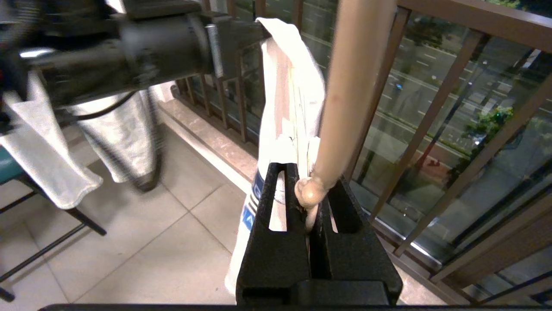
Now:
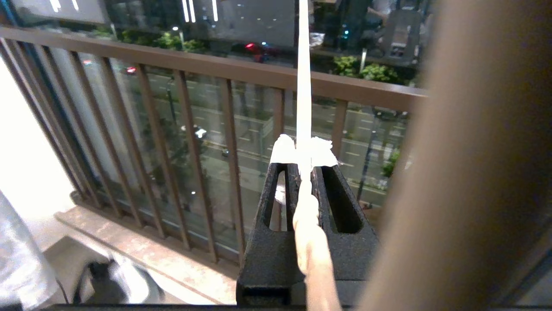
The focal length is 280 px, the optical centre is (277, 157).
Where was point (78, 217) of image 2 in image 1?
[175, 109]
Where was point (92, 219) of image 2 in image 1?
[186, 112]
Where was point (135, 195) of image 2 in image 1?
[226, 102]
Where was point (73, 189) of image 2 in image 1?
[174, 83]
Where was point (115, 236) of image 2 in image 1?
[204, 131]
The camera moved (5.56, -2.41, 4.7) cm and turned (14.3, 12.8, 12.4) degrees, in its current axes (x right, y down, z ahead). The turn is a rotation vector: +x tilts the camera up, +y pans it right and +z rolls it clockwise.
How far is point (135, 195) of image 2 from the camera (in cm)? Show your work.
Match in image 1: (226, 102)
Lens distortion: small
Corrected for the turn = (226, 102) rotated by (-14.3, -12.8, -12.4) degrees = (155, 191)
Parallax in x = 155 − 135 = 20 px
Pixels from centre = 155 − 277 = -122 px
Depth = (focal length × move right − pixels from centre × move ahead) ÷ parallax = (280 × 5.56 − (-122) × 4.7) ÷ 20 = (1556.8 − (-573.4)) ÷ 20 = 2130.2 ÷ 20 = 106.5 cm
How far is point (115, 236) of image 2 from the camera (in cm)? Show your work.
Match in image 1: (204, 131)
Lens distortion: small
Corrected for the turn = (204, 131) rotated by (-14.3, -12.8, -12.4) degrees = (134, 227)
Parallax in x = 134 − 115 = 19 px
Pixels from centre = 134 − 277 = -143 px
Depth = (focal length × move right − pixels from centre × move ahead) ÷ parallax = (280 × 5.56 − (-143) × 4.7) ÷ 19 = (1556.8 − (-672.1)) ÷ 19 = 2228.9 ÷ 19 = 117.3 cm
